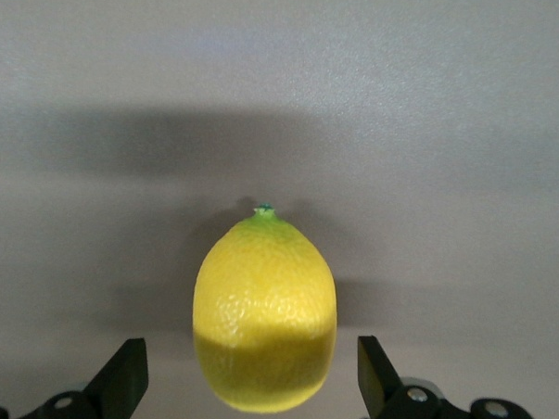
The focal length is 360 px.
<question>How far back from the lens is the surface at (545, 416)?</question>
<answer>roughly 21 centimetres</answer>
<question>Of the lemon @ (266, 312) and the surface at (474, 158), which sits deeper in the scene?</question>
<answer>the surface at (474, 158)</answer>
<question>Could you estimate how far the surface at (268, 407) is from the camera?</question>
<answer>roughly 14 centimetres</answer>
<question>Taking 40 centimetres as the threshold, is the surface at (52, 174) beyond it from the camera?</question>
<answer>no</answer>
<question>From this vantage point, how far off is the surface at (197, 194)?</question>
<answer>roughly 18 centimetres</answer>
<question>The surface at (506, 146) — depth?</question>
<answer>roughly 17 centimetres</answer>
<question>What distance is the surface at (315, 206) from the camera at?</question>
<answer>roughly 18 centimetres</answer>
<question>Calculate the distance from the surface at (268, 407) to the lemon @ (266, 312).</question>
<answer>roughly 4 centimetres</answer>
